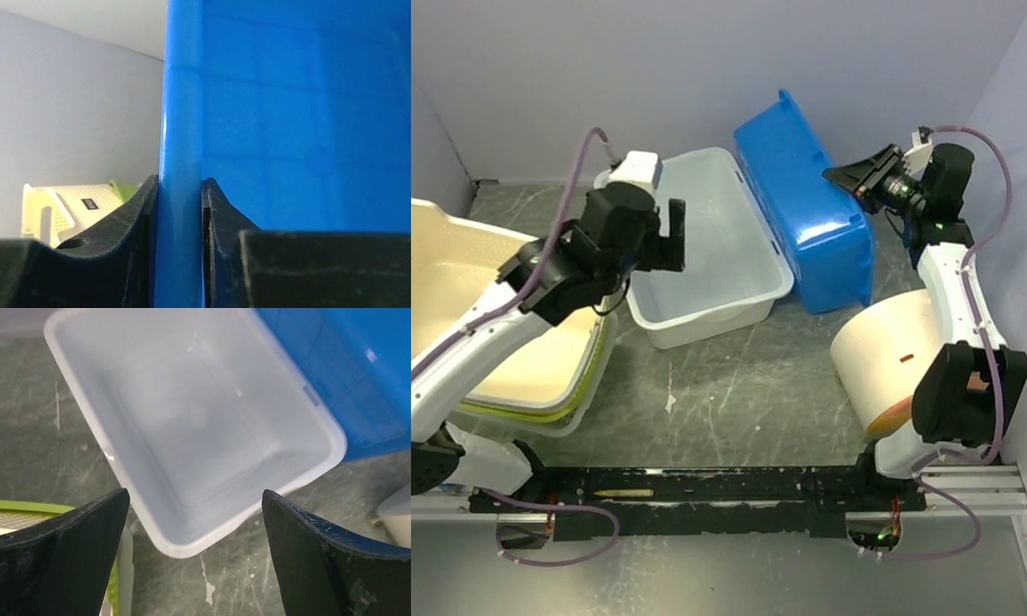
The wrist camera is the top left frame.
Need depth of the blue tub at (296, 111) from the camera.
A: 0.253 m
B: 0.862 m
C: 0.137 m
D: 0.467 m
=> A: 0.253 m
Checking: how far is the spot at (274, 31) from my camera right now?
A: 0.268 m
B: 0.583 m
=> A: 0.268 m
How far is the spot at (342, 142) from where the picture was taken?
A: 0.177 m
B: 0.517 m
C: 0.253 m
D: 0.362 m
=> C: 0.253 m
